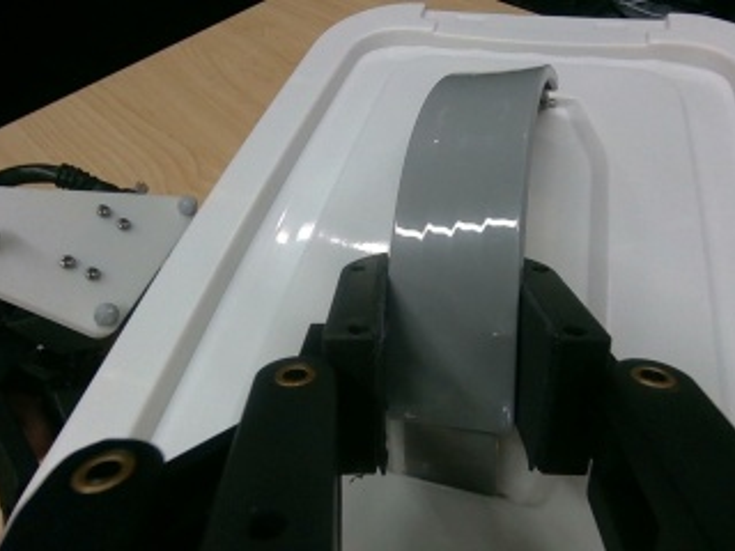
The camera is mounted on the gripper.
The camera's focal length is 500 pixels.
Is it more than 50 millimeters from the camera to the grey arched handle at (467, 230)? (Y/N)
Y
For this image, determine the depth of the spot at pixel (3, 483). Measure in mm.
It's roughly 171 millimeters from the lens.
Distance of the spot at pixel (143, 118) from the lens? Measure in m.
0.440 meters or so.
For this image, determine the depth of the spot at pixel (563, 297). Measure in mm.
It's about 87 millimeters away.
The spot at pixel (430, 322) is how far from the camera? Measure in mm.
About 98 millimeters from the camera.
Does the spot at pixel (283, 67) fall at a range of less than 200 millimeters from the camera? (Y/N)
N
